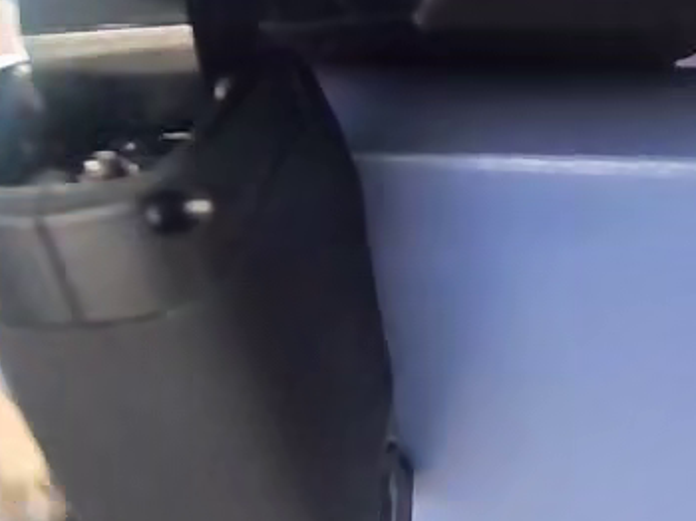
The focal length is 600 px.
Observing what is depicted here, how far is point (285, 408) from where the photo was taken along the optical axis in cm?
6.4

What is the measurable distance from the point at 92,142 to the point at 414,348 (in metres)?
0.05

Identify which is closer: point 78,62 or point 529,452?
point 78,62

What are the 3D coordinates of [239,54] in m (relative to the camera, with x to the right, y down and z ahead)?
(-0.011, -0.021, 0.064)

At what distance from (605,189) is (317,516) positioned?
49 mm

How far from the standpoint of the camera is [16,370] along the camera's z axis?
69 millimetres

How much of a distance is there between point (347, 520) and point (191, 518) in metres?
0.02

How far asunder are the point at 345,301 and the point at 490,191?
2.1 cm

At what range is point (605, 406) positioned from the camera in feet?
0.28

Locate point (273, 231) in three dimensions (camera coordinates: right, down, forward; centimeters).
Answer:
(-0.7, -0.3, 5.9)

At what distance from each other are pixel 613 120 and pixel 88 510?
0.08 metres

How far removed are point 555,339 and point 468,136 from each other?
0.097ft

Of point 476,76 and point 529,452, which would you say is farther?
point 529,452

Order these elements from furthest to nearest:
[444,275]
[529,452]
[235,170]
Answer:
[529,452]
[444,275]
[235,170]

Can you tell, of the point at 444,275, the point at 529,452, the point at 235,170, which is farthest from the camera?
the point at 529,452

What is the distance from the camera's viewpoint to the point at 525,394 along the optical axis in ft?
0.29

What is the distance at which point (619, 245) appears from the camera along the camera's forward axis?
0.214 feet

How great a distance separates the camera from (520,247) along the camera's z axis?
0.07 m

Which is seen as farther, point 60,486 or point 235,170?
point 60,486

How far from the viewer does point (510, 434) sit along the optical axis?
96 mm

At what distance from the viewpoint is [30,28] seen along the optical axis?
68 millimetres

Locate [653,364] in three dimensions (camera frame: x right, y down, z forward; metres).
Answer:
(0.040, 0.014, 0.076)

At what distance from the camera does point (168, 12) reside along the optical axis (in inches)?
2.47
